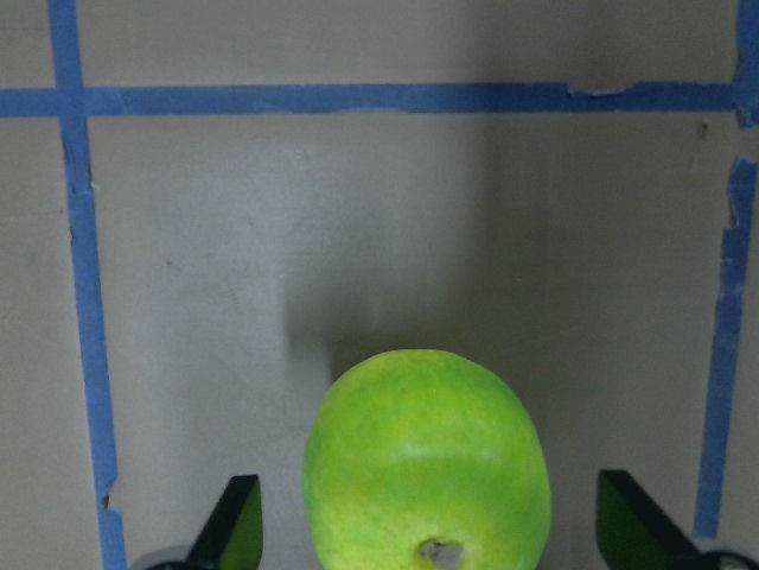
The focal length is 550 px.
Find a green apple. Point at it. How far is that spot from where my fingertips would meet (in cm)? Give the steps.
Where the fingertips would meet: at (425, 484), depth: about 16.0 cm
Green apple: at (425, 475), depth: about 14.7 cm
Ahead = object depth - fingertip depth = 14.7 - 16.0 = -1.3 cm
Right of the fingertips: about -0.1 cm
Down from the fingertips: about -0.7 cm
Straight-line distance = sqrt(ahead^2 + right^2 + down^2) = sqrt((-1.3)^2 + (-0.1)^2 + (-0.7)^2) = 1.5 cm
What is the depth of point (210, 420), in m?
0.21
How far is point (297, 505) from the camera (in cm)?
22.0
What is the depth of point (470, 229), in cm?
20.0
